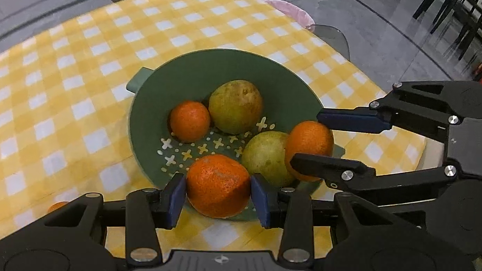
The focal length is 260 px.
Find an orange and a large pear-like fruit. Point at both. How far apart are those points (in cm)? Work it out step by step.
Orange: pixel (219, 183), depth ≈ 14.4 cm
Large pear-like fruit: pixel (236, 103), depth ≈ 27.4 cm
Gap in the image plane ≈ 5.6 cm
Depth gap = 27.4 - 14.4 = 13.0 cm
Distance = sqrt(gap in the image plane^2 + depth gap^2) = sqrt(5.6^2 + 13.0^2) = 14.2 cm
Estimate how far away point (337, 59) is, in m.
0.452
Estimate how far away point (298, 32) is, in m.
0.484
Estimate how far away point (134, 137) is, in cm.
21.8
